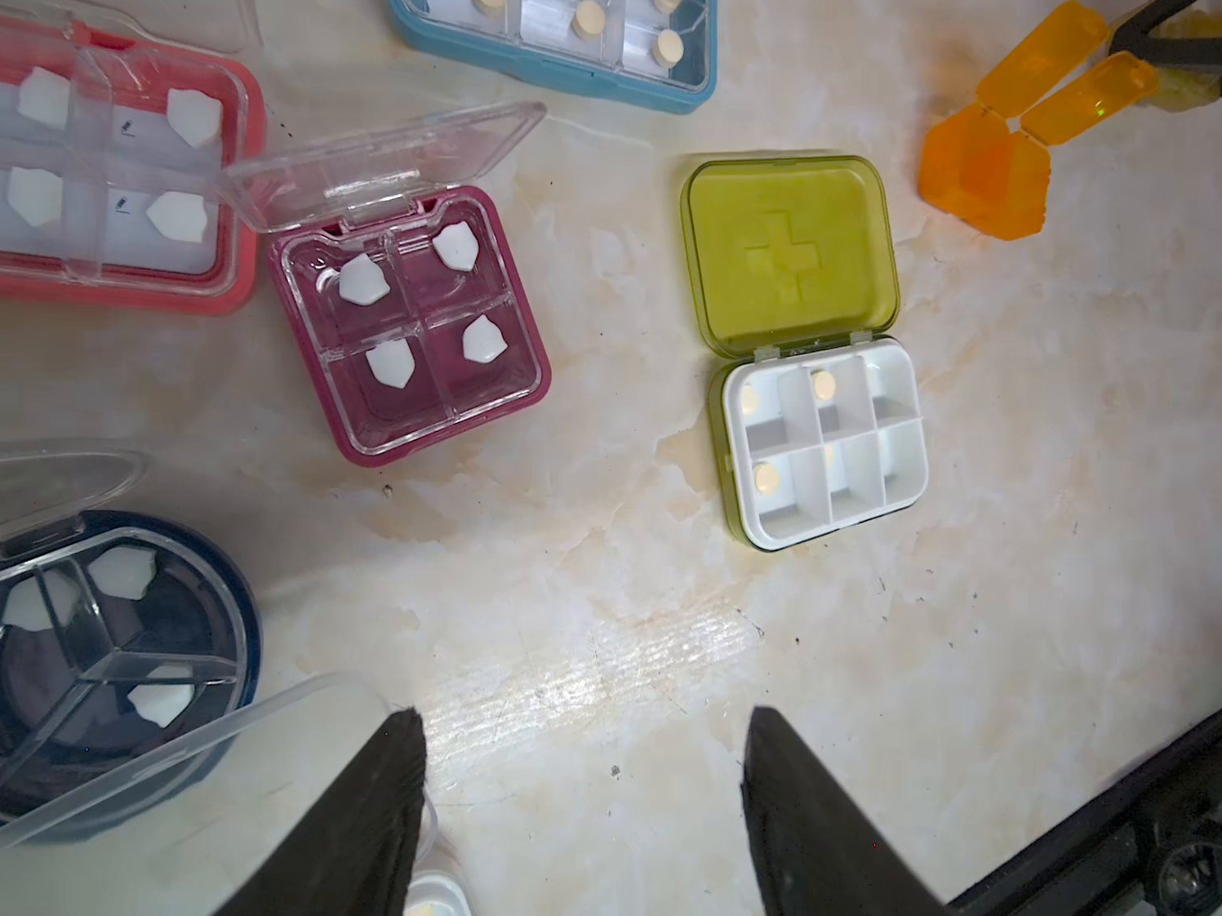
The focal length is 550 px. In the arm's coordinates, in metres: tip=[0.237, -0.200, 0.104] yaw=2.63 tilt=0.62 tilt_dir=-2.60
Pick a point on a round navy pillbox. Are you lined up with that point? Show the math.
Round navy pillbox: pixel (66, 670)
Where the gripper would land, going straight down: (481, 621)
Gap right in the image ≈ -0.105 m
Gap up in the image ≈ 0.001 m
Image right, in the arm's axes = (cos(yaw), sin(yaw)) = (cos(2.63), sin(2.63)) = (-0.872, 0.490)
Image up, in the arm's axes = (-sin(yaw), cos(yaw)) = (-0.490, -0.872)
Move = gap right · image right + gap up · image up = -0.105 · (-0.872, 0.490) + 0.001 · (-0.490, -0.872) = (0.091, -0.052) m
New position = tip + move = (0.237, -0.200) + (0.091, -0.052) = (0.328, -0.252) m
Distance to move = √(0.091² + (-0.052)²) = 0.105 m
Lined up (within 0.02 m)? 0.105 ≥ 0.02, so no
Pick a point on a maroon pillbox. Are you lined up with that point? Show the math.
Maroon pillbox: pixel (410, 322)
Where the gripper would land, going straight down: (481, 621)
Gap right in the image ≈ -0.024 m
Gap up in the image ≈ 0.090 m
Image right, in the arm's axes = (cos(yaw), sin(yaw)) = (cos(2.63), sin(2.63)) = (-0.872, 0.490)
Image up, in the arm's axes = (-sin(yaw), cos(yaw)) = (-0.490, -0.872)
Move = gap right · image right + gap up · image up = -0.024 · (-0.872, 0.490) + 0.090 · (-0.490, -0.872) = (-0.023, -0.090) m
New position = tip + move = (0.237, -0.200) + (-0.023, -0.090) = (0.214, -0.290) m
Distance to move = √((-0.023)² + (-0.090)²) = 0.093 m
Lined up (within 0.02 m)? 0.093 ≥ 0.02, so no
